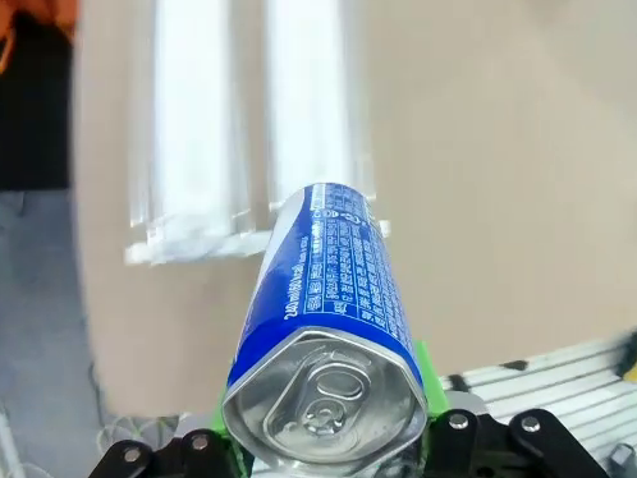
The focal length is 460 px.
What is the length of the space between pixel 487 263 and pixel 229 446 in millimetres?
410

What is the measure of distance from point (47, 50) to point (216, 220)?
2.668 ft

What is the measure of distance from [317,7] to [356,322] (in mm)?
414

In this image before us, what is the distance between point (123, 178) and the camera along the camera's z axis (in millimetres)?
424

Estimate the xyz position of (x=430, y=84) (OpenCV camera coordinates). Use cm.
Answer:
(11.5, -15.9, 45.0)

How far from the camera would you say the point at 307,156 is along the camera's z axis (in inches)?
17.16

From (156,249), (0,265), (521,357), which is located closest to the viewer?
(156,249)

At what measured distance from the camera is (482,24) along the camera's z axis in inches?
17.83

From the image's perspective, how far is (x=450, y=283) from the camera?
46.0cm

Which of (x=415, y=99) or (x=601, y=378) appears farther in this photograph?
(x=601, y=378)

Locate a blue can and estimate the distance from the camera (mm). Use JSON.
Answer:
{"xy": [333, 323], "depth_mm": 103}

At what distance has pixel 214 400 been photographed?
440 millimetres

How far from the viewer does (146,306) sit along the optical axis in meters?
0.43

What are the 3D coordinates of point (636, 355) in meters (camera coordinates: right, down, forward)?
(0.522, 0.190, 0.618)

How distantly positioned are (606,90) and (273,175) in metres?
0.42

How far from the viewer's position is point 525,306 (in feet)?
1.54

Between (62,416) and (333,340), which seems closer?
(333,340)

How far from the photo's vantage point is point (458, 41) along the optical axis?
451 millimetres
